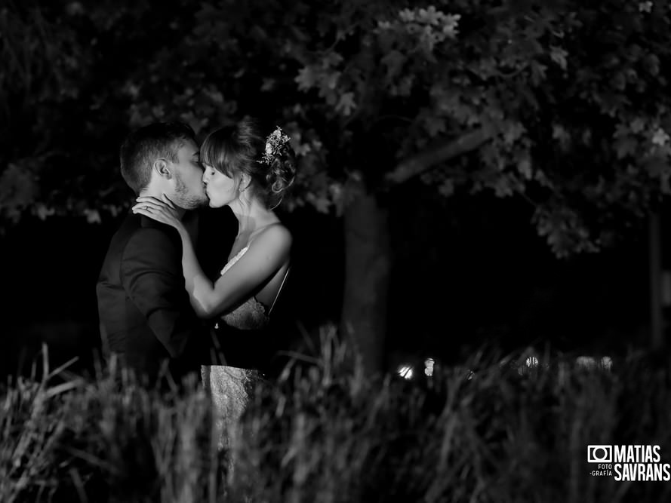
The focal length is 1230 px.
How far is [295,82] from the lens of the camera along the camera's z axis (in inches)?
426

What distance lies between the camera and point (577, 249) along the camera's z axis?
11.8m

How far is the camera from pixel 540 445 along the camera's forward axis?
483cm

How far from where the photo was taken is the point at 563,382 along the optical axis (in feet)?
18.0

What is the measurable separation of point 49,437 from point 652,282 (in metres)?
20.1

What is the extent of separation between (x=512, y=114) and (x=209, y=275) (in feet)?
14.9

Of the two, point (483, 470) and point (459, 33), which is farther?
point (459, 33)

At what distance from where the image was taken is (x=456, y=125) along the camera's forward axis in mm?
10804

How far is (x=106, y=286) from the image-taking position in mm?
4897

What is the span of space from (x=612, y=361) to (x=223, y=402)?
2204 mm

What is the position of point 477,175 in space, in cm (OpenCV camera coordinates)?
(135, -72, 1167)

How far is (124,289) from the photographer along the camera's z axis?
4.72m

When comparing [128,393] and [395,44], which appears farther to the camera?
[395,44]

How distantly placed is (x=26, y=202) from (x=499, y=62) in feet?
14.2

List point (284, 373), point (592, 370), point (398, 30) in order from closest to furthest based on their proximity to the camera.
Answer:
point (284, 373) < point (592, 370) < point (398, 30)

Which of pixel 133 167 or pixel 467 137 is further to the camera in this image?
pixel 467 137

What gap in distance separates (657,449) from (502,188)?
6.71 metres

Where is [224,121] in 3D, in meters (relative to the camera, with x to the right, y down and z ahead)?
(-0.92, -1.08, 10.19)

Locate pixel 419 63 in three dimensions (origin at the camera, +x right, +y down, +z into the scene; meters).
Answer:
(0.65, -1.46, 9.56)

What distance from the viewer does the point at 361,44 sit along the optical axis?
10.2 metres

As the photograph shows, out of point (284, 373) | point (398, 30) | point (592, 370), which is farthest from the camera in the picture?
point (398, 30)

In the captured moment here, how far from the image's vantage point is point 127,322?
15.7 feet

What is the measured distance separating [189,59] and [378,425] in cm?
610
